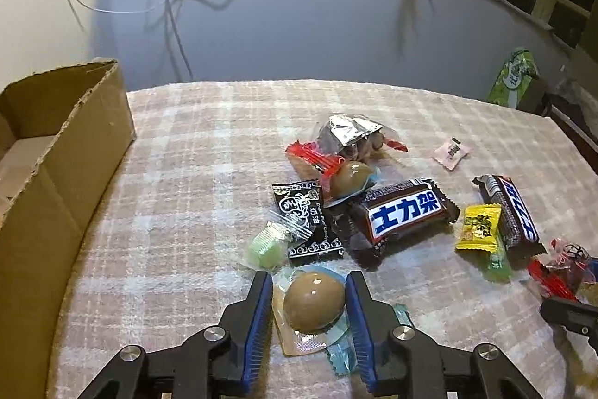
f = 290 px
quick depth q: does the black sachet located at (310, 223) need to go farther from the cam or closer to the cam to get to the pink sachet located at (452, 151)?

farther

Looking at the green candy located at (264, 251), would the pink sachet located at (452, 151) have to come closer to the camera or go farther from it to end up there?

closer

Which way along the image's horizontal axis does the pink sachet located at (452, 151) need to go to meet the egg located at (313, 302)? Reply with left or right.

left

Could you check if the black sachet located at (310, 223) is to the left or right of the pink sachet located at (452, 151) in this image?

left

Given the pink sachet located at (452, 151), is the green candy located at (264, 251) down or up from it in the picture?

down

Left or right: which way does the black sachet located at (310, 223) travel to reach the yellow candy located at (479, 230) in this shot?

right

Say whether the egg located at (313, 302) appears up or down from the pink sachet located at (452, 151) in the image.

down

